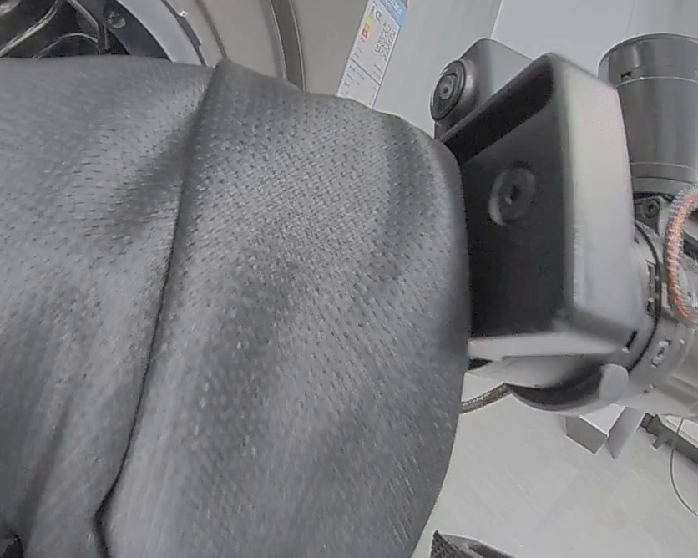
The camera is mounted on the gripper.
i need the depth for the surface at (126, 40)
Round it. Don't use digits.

Nineteen centimetres.

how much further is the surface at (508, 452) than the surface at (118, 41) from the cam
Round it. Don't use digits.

One hundred eight centimetres.

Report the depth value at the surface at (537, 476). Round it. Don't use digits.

One hundred twenty-one centimetres.

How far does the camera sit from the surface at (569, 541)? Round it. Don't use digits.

Ninety-seven centimetres.

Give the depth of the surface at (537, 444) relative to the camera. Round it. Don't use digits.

One hundred forty-two centimetres.

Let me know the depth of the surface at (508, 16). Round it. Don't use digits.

Two hundred twenty-three centimetres.

